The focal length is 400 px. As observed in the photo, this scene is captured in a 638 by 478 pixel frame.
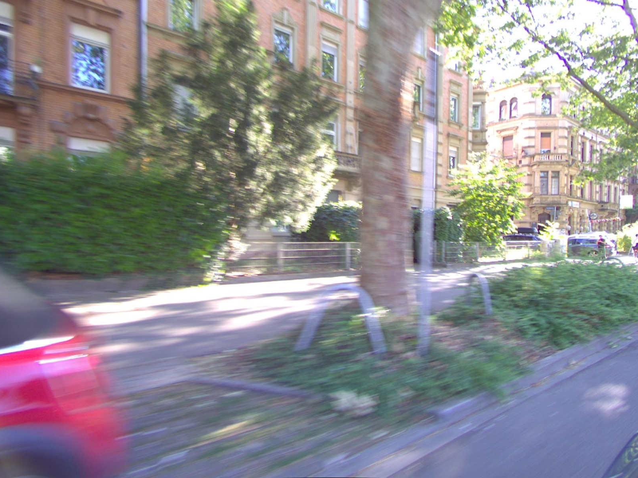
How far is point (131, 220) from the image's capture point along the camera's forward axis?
27.5ft

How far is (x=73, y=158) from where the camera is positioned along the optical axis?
7.68 metres

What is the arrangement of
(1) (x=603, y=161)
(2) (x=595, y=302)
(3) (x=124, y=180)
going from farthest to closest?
1. (1) (x=603, y=161)
2. (3) (x=124, y=180)
3. (2) (x=595, y=302)

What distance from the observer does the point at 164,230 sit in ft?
29.3

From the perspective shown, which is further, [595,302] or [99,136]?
[99,136]

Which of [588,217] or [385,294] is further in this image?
[588,217]

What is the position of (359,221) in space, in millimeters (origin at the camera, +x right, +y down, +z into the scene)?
(481, -205, 4727)

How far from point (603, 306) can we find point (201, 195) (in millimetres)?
8052

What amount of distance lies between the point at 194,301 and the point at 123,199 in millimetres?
2658

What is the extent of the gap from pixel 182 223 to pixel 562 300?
7.37 m

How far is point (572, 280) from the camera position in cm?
586

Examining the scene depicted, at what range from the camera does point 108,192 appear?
8039mm

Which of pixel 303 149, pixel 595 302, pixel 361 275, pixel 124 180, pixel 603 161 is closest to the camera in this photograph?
pixel 361 275

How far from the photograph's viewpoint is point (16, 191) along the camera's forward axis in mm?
7212

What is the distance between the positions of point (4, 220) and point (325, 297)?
5964mm

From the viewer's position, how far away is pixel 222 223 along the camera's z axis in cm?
975

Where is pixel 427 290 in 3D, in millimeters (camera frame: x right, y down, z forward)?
(2629, 1198, 9512)

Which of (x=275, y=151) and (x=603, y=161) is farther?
(x=603, y=161)

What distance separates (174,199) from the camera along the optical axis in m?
8.82

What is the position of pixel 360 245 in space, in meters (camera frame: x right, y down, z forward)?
(0.50, 0.08, 4.78)

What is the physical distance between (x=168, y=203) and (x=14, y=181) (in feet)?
8.72

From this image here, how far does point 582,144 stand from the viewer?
129 feet

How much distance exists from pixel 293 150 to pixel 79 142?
8239 millimetres
